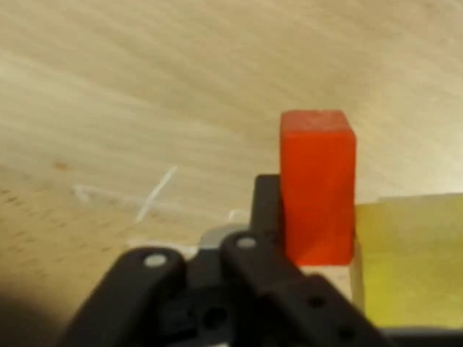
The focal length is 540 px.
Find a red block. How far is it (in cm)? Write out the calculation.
Pixel: (318, 191)
Endpoints: (281, 188), (354, 188)
Span in pixels = 354 - 281 = 73 px
Actual span ≈ 2.1 cm
Depth = focal length × actual span / span in pixels = 540 × 2.1 / 73 = 15.5 cm
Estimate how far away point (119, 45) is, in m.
0.207
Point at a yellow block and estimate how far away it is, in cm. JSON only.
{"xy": [445, 260], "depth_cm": 13.7}
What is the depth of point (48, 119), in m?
0.212
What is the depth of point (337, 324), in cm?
8.8
